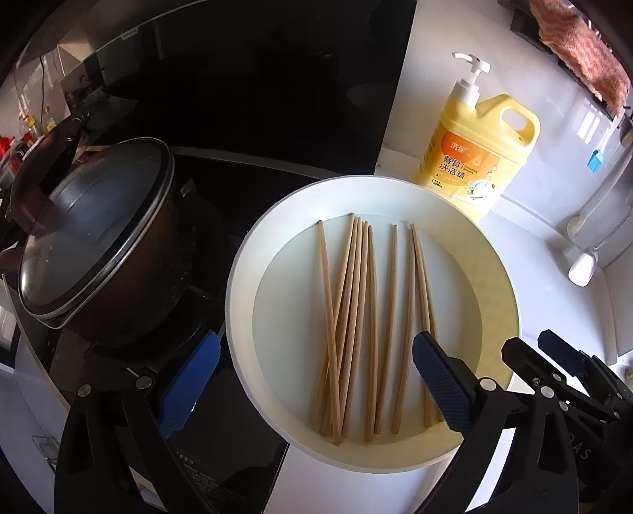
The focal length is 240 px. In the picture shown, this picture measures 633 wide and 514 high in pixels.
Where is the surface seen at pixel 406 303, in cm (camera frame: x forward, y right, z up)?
(24.5, 9.6, -4.1)

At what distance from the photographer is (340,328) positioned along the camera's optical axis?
0.735ft

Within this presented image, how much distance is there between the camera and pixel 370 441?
6.80 inches

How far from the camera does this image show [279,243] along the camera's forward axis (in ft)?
0.855

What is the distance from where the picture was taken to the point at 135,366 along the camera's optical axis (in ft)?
0.573

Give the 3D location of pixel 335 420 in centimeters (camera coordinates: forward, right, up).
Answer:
(17.9, 1.7, -13.5)

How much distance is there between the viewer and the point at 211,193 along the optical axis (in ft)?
1.119

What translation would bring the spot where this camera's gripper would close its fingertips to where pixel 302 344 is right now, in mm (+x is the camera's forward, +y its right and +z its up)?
(87, -13, -40)

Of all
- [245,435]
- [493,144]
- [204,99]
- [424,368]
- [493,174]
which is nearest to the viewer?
[424,368]

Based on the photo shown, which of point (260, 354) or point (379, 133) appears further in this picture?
point (379, 133)

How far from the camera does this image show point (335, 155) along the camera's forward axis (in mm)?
332

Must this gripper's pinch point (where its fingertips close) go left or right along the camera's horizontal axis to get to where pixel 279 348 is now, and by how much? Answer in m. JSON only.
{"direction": "left", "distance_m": 0.034}

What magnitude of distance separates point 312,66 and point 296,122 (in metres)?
0.092

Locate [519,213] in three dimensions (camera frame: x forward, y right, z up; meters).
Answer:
(0.348, 0.402, 0.101)

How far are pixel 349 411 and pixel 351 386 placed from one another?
0.024m

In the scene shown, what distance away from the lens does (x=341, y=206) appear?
0.926ft

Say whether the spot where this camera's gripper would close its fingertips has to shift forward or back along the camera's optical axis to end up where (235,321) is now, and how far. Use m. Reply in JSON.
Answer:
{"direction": "forward", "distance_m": 0.049}

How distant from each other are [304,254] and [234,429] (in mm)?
203

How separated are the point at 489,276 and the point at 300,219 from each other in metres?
0.232

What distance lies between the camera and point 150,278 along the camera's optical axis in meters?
0.143

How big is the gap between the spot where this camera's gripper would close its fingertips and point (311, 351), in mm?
96

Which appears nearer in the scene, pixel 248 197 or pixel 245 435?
pixel 245 435

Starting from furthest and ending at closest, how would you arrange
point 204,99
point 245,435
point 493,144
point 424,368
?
point 204,99 → point 493,144 → point 245,435 → point 424,368

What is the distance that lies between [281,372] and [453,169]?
32.0 cm

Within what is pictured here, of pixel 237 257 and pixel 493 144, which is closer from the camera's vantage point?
pixel 237 257

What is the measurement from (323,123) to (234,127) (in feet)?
0.500

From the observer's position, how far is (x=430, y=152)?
0.281 meters
